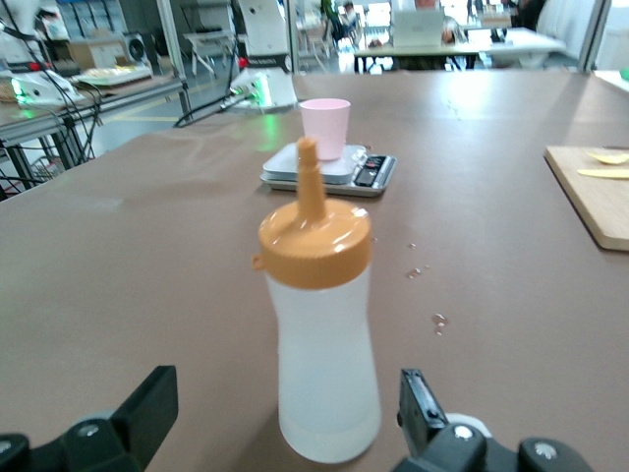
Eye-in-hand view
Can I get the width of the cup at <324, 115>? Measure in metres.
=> 0.067m
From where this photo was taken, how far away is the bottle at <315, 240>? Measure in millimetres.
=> 165mm
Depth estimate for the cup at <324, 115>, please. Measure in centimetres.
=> 56.0cm
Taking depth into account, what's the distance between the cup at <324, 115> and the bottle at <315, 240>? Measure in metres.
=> 0.435m
